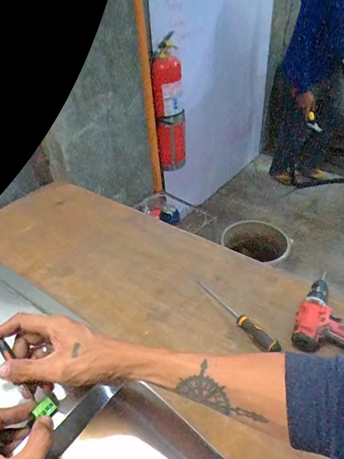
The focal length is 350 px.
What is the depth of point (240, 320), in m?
0.771
